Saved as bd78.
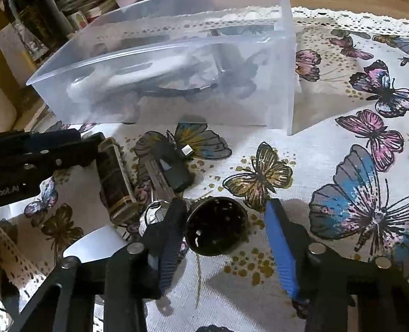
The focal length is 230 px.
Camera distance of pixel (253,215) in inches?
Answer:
4.9
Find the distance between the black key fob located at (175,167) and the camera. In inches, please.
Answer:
6.1
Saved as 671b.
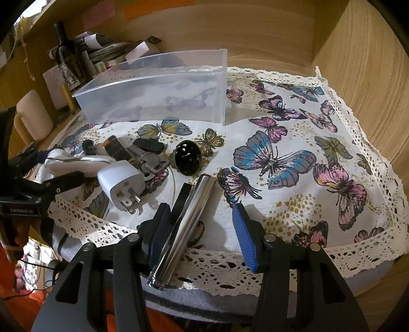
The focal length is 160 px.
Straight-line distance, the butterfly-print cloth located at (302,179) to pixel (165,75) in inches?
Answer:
7.3
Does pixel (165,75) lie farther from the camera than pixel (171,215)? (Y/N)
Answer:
Y
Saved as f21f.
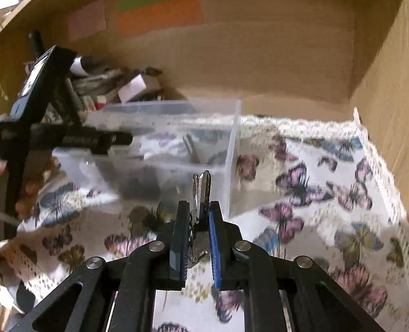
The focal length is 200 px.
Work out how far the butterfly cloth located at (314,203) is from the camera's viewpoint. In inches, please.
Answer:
8.6
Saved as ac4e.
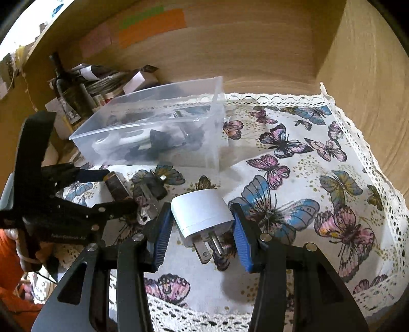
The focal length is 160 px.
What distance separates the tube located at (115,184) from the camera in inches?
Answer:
7.6
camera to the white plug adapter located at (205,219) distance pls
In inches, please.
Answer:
3.7
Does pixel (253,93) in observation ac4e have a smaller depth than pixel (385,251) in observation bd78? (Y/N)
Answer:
N
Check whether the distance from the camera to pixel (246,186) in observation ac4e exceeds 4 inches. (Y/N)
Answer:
Y
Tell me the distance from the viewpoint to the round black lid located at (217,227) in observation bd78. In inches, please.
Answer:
4.4
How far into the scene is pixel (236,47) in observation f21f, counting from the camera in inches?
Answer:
13.5
